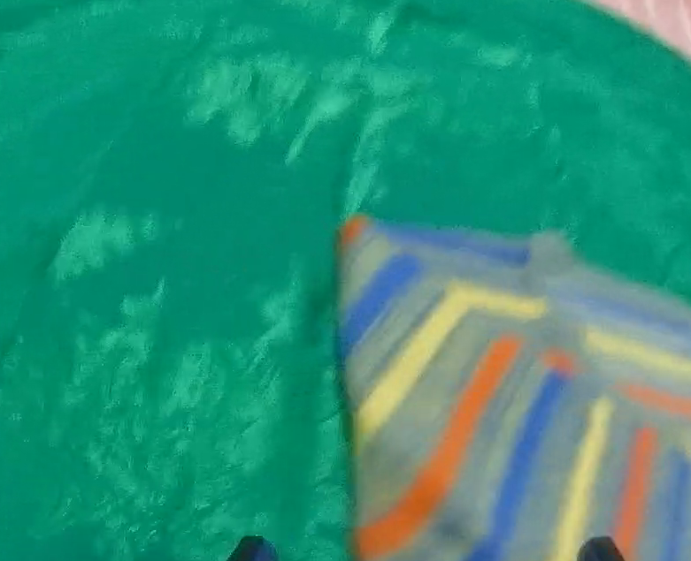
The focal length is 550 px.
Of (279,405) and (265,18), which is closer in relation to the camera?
(279,405)

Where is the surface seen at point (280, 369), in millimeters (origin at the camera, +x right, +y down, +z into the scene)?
(-22, 29, 180)

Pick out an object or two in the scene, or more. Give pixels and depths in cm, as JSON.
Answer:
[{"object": "small striped knit sweater", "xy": [573, 527], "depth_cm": 16.6}, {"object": "green bedspread", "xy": [34, 351], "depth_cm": 15.9}]

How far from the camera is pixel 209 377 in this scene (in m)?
0.171

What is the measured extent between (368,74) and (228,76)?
9.0 cm

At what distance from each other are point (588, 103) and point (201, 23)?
1.033ft

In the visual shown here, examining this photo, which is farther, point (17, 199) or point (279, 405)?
point (17, 199)

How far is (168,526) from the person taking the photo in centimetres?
13.7

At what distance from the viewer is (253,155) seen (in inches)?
9.74

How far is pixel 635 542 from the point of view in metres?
0.168

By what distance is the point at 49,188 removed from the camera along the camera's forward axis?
0.204 metres

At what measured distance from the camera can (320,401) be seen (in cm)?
17.6

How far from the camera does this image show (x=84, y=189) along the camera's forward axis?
20.8cm

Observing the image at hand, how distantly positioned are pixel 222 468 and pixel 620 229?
0.270 m

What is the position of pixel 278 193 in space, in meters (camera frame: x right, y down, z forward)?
(-0.029, -0.038, 0.236)

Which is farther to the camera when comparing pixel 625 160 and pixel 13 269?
pixel 625 160

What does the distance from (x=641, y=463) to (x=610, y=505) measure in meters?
0.030

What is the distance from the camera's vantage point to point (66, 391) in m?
0.154
